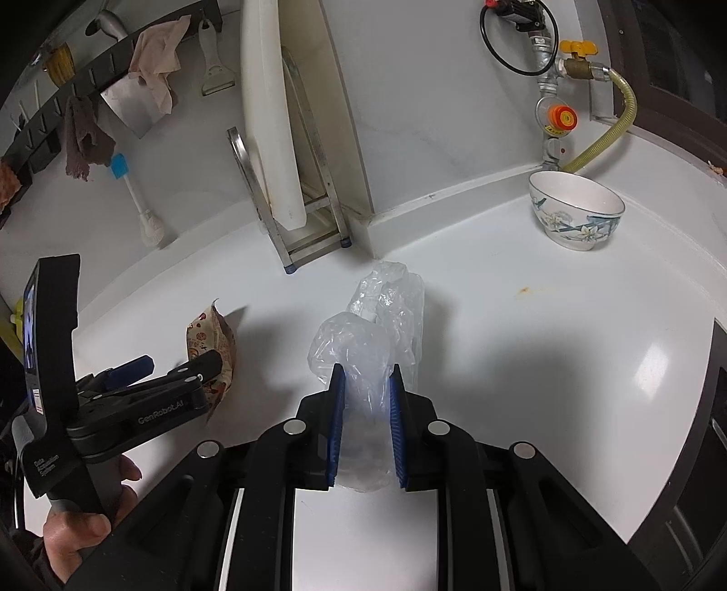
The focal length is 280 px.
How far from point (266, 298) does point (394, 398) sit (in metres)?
0.217

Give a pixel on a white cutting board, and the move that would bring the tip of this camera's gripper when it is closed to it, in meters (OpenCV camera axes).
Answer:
(268,105), offset (-0.067, -0.176, 0.015)

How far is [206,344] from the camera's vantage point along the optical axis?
0.691 feet

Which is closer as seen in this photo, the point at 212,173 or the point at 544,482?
the point at 544,482

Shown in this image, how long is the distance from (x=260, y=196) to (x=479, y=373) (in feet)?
0.787

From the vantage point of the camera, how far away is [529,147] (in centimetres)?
30.2

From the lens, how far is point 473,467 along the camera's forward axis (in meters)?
0.060

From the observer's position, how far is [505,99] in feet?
0.793

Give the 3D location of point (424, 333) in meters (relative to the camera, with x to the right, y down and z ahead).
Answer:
(0.045, 0.018, 0.206)

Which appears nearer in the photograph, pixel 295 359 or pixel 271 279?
pixel 295 359

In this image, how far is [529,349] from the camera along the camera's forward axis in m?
0.174

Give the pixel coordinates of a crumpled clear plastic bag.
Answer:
(377, 328)

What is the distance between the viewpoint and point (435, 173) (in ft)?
0.884

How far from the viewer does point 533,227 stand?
10.87 inches

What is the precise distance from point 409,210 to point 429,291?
9.3 centimetres

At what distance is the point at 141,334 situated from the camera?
290 mm

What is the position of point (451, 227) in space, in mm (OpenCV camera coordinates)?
(100, -95, 303)

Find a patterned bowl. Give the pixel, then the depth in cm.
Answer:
(575, 214), 19.5 cm

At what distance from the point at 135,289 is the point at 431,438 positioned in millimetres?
563

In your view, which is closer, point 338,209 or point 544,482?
point 544,482
